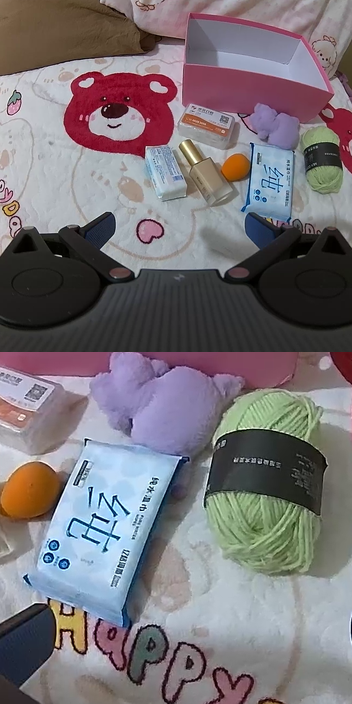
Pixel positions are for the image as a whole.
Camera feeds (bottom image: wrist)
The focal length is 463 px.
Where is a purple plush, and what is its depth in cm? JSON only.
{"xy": [162, 402], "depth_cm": 33.6}
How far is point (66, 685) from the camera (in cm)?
27.9
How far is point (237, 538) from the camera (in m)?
0.280
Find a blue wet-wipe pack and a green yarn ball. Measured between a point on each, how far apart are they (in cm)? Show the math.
Blue wet-wipe pack: pixel (106, 527), depth ~ 31.2 cm
Green yarn ball: pixel (264, 480), depth ~ 26.8 cm
Difference in the image plane ~ 10.6 cm
Depth difference = 31.2 - 26.8 = 4.4 cm
Distance = sqrt(difference in the image plane**2 + depth difference**2) = sqrt(10.6**2 + 4.4**2) = 11.5 cm
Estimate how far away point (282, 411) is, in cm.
28.4
